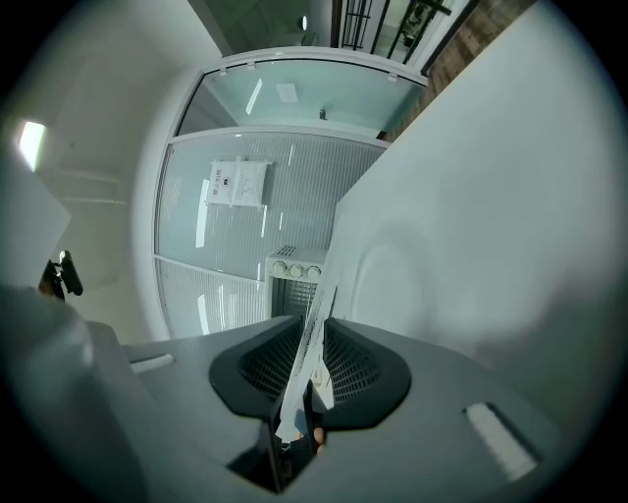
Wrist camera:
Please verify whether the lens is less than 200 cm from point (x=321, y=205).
yes
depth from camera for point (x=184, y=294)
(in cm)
106.1
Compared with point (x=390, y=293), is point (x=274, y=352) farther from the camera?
no
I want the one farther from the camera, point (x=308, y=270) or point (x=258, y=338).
point (x=308, y=270)
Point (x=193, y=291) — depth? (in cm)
105.0
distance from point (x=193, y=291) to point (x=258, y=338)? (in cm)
146.2
